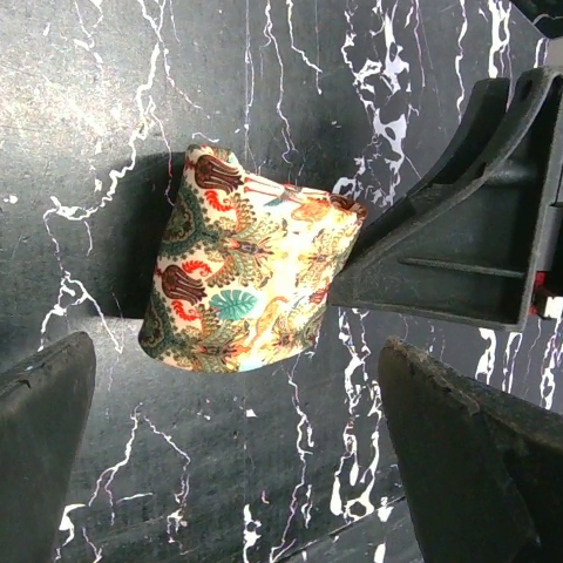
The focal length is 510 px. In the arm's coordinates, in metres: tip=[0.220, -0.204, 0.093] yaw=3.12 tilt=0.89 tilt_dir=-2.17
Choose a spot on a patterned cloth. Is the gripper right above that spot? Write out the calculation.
Patterned cloth: pixel (260, 235)
Where the gripper would land: (175, 321)
Offset right in the picture ≈ 0.022 m
Offset up in the picture ≈ 0.030 m
Picture right, in the arm's axes = (cos(yaw), sin(yaw)) = (cos(3.12), sin(3.12)) = (-1.000, 0.022)
Picture up, in the arm's axes = (-sin(yaw), cos(yaw)) = (-0.022, -1.000)
Move = offset right × picture right + offset up × picture up = 0.022 × (-1.000, 0.022) + 0.030 × (-0.022, -1.000) = (-0.023, -0.030) m
New position = tip + move = (0.220, -0.204) + (-0.023, -0.030) = (0.197, -0.234) m
Distance to move = √((-0.023)² + (-0.030)²) = 0.038 m
Lined up (within 0.02 m)? 0.038 ≥ 0.02, so no
